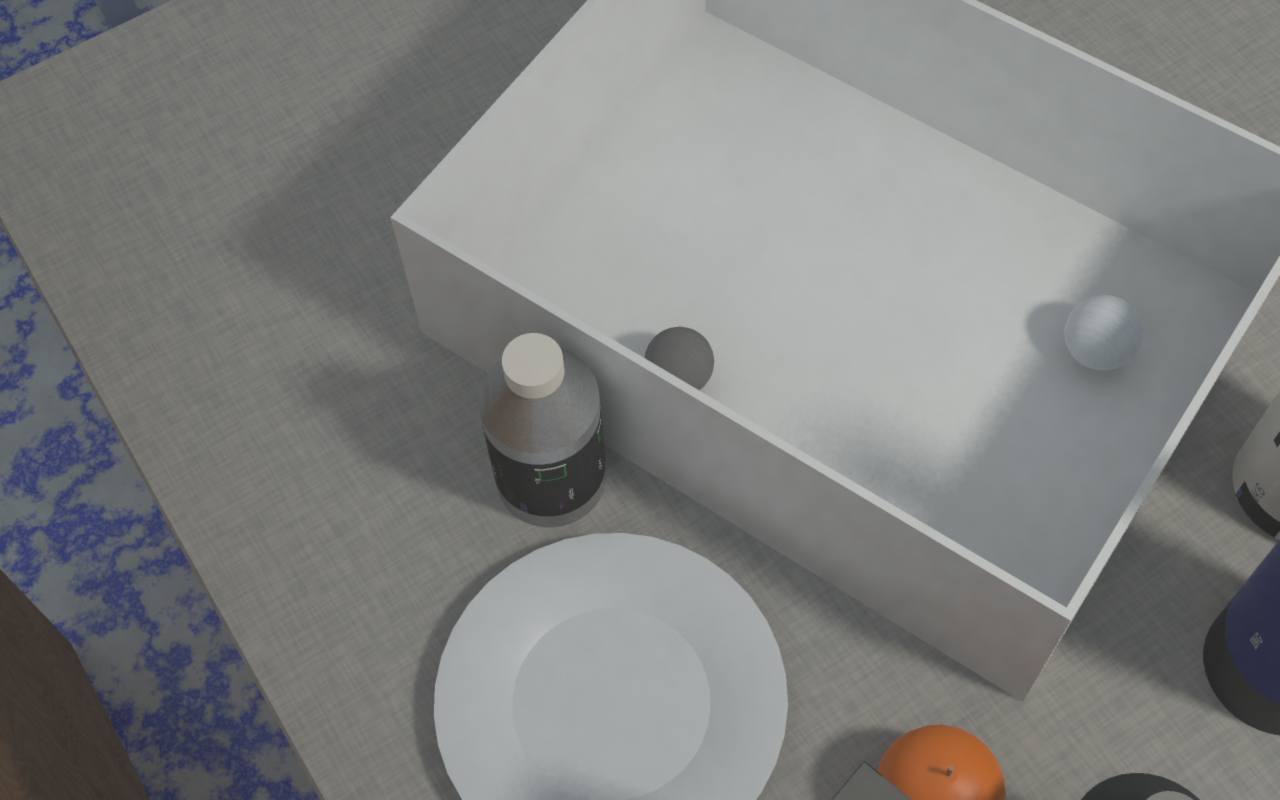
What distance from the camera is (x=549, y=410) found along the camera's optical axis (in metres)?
0.823

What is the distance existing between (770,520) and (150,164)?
0.461 metres

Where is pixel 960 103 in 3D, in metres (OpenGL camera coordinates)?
(0.194, 0.180, -1.001)

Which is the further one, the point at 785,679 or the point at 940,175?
the point at 940,175

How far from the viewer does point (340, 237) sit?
100.9 cm

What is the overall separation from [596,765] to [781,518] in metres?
0.159

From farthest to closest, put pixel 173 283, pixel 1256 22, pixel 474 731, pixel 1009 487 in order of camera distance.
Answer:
pixel 1256 22, pixel 173 283, pixel 1009 487, pixel 474 731

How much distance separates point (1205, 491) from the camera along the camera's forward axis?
917 millimetres

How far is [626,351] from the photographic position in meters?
0.829

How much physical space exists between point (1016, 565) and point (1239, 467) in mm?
134

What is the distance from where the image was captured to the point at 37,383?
6.065 ft

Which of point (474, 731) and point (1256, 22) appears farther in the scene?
point (1256, 22)

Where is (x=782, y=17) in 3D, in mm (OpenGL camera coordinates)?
(90, 241, -1040)

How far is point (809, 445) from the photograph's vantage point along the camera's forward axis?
0.932 meters

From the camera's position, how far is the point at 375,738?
861mm

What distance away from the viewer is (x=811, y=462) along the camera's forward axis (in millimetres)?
797

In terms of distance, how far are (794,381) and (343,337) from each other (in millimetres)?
267

